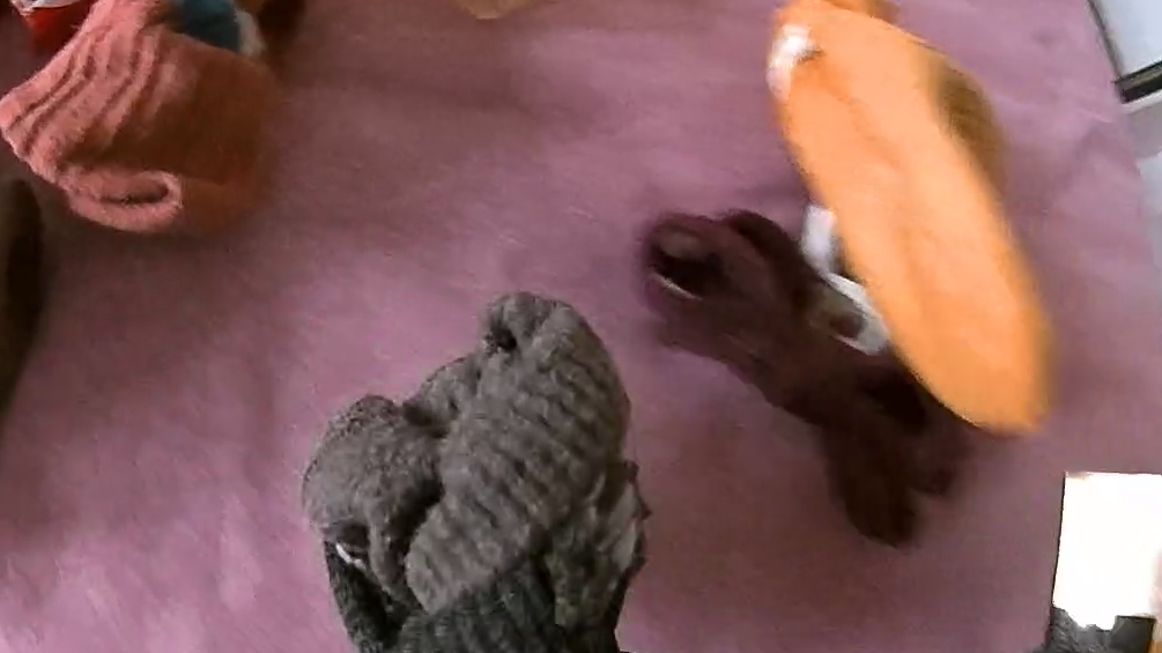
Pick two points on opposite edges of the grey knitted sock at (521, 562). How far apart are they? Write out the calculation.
Physical size ≈ 4.2 cm
Edge pixels: (351, 643), (645, 504)
Size in pixels = sqrt((645 - 351)^2 + (643 - 504)^2) = 325 px
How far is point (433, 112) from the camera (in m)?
0.154
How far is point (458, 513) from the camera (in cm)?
8.0
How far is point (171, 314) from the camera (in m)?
0.139
